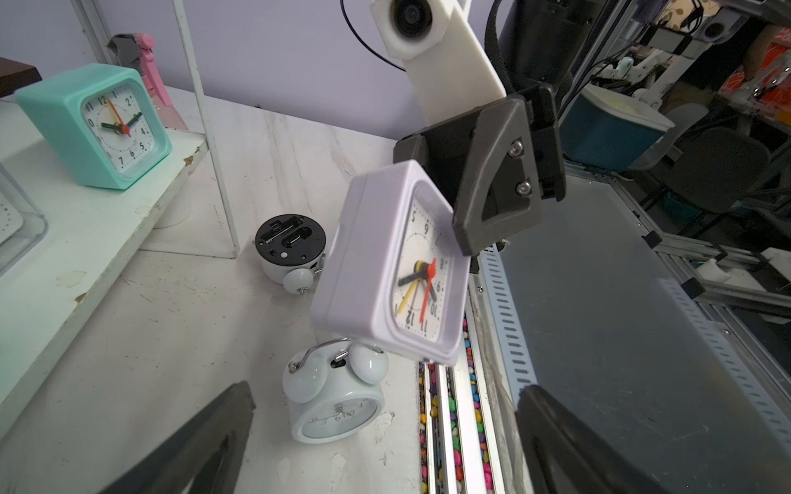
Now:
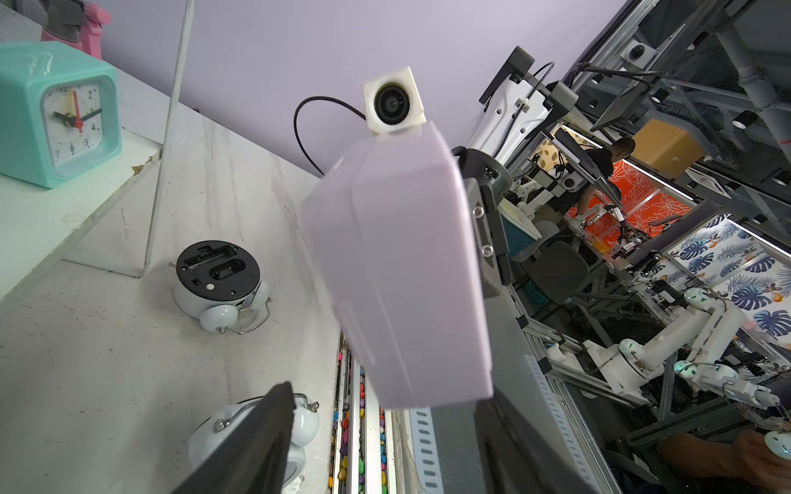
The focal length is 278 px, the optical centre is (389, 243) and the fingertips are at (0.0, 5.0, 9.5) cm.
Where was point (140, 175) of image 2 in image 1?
[193, 165]
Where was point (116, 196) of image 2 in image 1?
[175, 186]
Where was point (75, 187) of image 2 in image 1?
[142, 185]
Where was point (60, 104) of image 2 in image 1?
[105, 115]
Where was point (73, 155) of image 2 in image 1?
[135, 159]
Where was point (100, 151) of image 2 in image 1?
[156, 151]
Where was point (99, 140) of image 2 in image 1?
[153, 142]
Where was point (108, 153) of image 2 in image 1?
[161, 151]
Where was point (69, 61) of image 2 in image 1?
[100, 75]
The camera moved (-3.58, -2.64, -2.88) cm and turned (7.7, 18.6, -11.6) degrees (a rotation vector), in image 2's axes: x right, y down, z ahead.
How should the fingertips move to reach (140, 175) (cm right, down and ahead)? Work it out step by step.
In image 1: (193, 165)
Lens distortion: small
Without the rotation = (193, 165) rotated by (-7.7, -18.6, 11.6) degrees = (52, 125)
Parallax in x = 52 − 140 = -88 px
Pixels from centre = 52 − 389 = -337 px
Depth = (focal length × move right − pixels from centre × move ahead) ÷ parallax = (278 × (-3.58) − (-337) × (-2.88)) ÷ (-88) = (-995.24 − 970.56) ÷ (-88) = -1965.8 ÷ (-88) = 22.3 cm
Right of the camera ≈ -20.0 cm
Down from the camera ≈ -5.1 cm
From the fingertips = (right, down, depth) − fingertips = (-20.0, -5.1, 22.3) − (0.0, 5.0, 9.5) = (-20.0, -10.1, 12.8) cm
Is that point where the fingertips would close? no
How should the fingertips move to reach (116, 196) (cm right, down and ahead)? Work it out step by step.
In image 1: (175, 186)
Lens distortion: small
Without the rotation = (175, 186) rotated by (-7.7, -18.6, 11.6) degrees = (10, 142)
Parallax in x = 10 − 116 = -106 px
Pixels from centre = 10 − 389 = -379 px
Depth = (focal length × move right − pixels from centre × move ahead) ÷ parallax = (278 × (-3.58) − (-379) × (-2.88)) ÷ (-106) = (-995.24 − 1091.52) ÷ (-106) = -2086.76 ÷ (-106) = 19.7 cm
Right of the camera ≈ -19.3 cm
Down from the camera ≈ -3.1 cm
From the fingertips = (right, down, depth) − fingertips = (-19.3, -3.1, 19.7) − (0.0, 5.0, 9.5) = (-19.3, -8.1, 10.2) cm
Is that point where the fingertips would close? no
